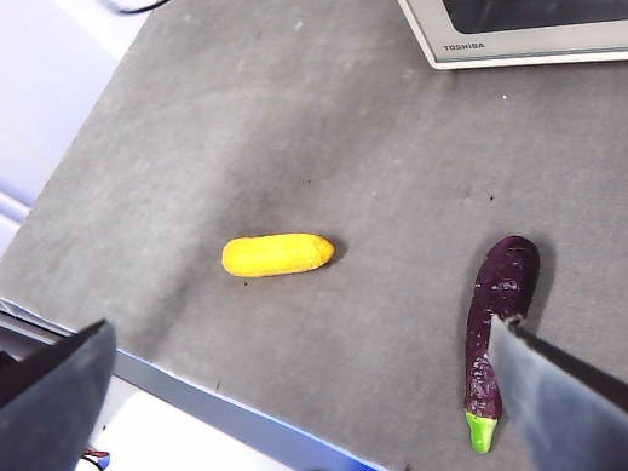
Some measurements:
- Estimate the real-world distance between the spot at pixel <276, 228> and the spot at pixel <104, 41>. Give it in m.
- Just about 1.217 metres.
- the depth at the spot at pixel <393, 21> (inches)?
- Looks like 26.7 inches.
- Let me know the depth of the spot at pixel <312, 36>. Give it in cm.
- Around 74.7 centimetres.
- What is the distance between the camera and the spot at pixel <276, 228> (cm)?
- Roughly 62.5 centimetres.
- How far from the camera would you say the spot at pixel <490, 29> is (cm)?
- Close to 50.5 centimetres.
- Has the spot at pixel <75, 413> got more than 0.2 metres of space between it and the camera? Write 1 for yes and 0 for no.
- 0
